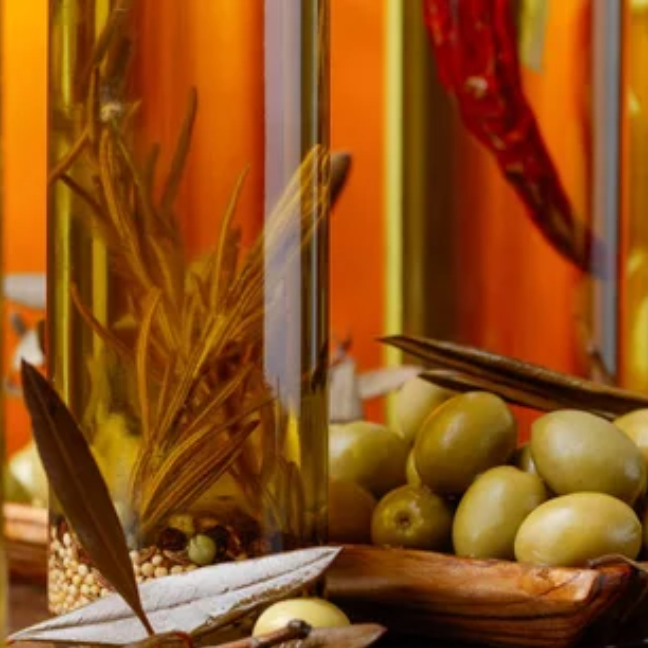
The longest measurement of the green olive at x=579, y=530 is around 2.3 centimeters.
Seen from the camera, the green olive at x=579, y=530 lies at a depth of 52.9 centimeters.
